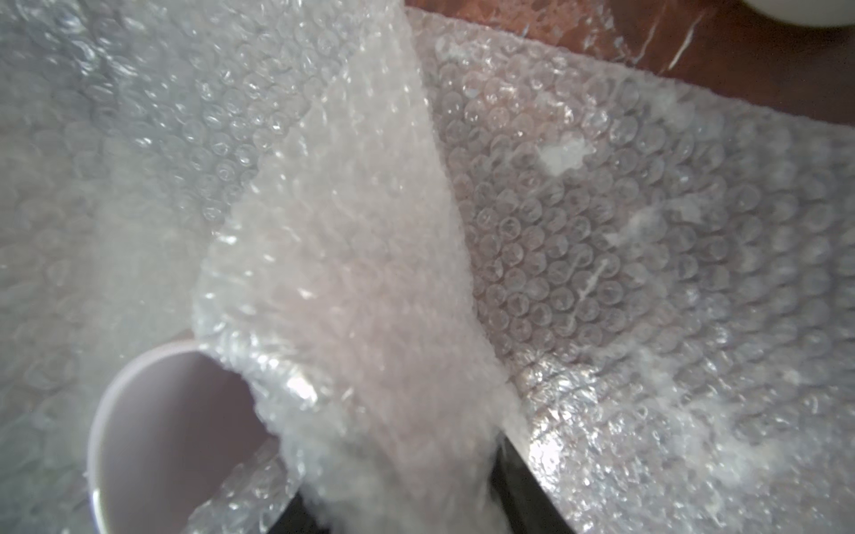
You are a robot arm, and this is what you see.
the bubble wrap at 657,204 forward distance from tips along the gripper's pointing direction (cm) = 5.5
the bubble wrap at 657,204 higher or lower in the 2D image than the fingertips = higher
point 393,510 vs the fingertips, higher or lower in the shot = lower
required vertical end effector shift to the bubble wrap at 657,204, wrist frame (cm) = up by 5.6
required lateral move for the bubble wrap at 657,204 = right
